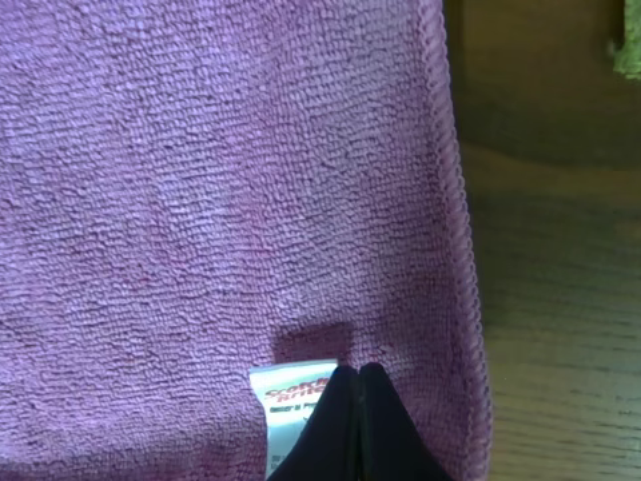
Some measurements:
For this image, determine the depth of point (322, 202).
100 millimeters
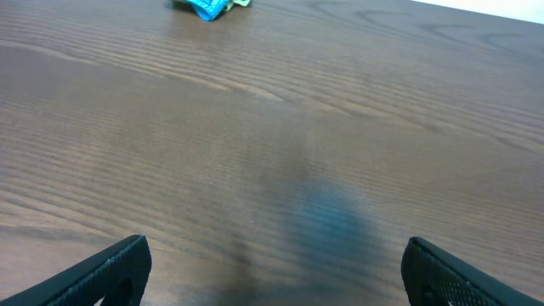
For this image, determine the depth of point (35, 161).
229 millimeters
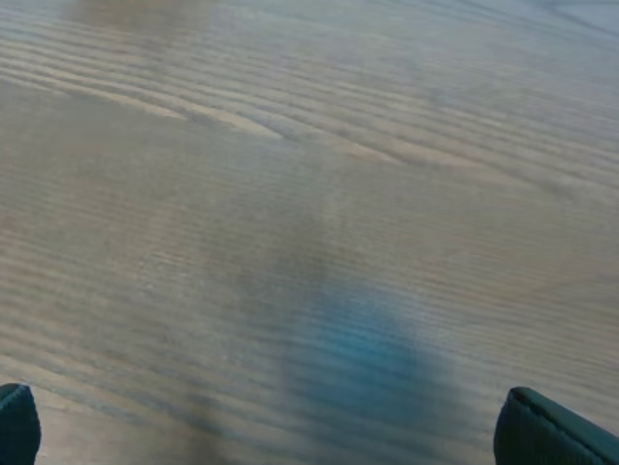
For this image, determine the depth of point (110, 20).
351 millimeters
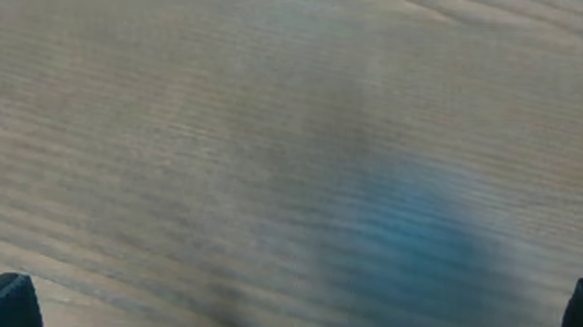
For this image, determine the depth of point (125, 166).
232 millimeters
